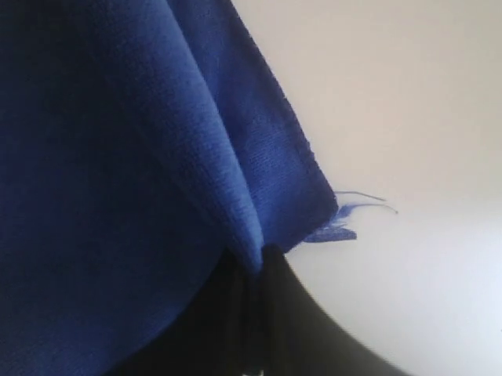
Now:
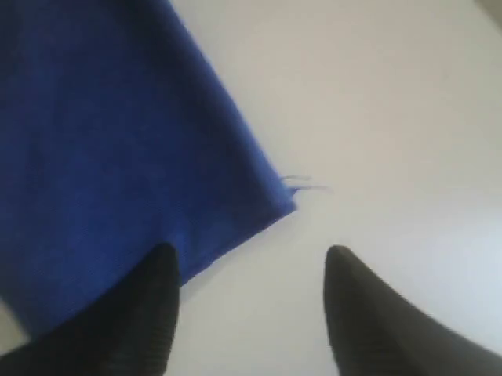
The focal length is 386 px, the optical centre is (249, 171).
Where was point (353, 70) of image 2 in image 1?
[429, 21]
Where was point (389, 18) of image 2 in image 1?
out of view
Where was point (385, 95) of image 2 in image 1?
[467, 59]
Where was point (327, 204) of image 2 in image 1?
[387, 199]
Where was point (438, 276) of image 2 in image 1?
out of view
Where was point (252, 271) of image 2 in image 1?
hidden
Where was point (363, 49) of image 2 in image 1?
out of view
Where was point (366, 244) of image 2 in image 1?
[434, 258]
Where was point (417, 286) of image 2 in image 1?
[492, 318]
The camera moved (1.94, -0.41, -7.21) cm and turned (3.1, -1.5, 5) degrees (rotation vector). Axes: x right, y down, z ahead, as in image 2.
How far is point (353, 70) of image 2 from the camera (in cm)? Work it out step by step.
Match in image 1: (429, 21)
Lens distortion: small
Without the rotation = (429, 21) rotated by (-3.1, 1.5, -5) degrees = (425, 28)
Shift in x = 425 - 353 = 72 px
Pixels from centre = 425 - 249 = 176 px
Depth = (focal length · move right - pixels from centre · move ahead) / shift = (386 · 1.94 - 176 · (-7.21)) / 72 = (748.84 - (-1268.96)) / 72 = 2017.8 / 72 = 28.0 cm
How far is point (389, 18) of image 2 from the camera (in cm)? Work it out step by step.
Match in image 1: out of view, so can't triangulate
Estimated depth ≈ 30.8 cm
